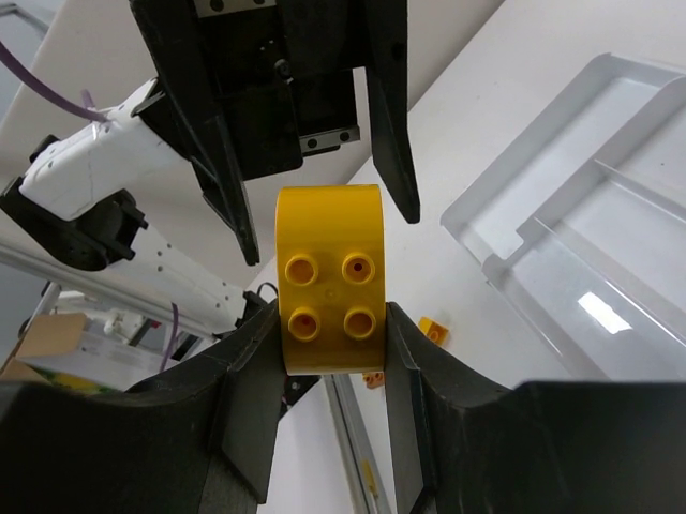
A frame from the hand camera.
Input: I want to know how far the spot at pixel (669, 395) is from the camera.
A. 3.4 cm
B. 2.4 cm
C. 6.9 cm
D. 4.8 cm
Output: A. 3.4 cm
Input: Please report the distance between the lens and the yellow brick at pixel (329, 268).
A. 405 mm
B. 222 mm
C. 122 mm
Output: C. 122 mm
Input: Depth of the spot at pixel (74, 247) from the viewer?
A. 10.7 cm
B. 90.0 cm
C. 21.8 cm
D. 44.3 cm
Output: D. 44.3 cm
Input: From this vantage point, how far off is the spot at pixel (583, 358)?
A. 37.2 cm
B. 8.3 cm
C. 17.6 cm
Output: A. 37.2 cm
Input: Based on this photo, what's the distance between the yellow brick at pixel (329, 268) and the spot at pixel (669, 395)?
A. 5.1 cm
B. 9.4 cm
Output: B. 9.4 cm
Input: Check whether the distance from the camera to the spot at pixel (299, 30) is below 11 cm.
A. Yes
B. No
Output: B. No
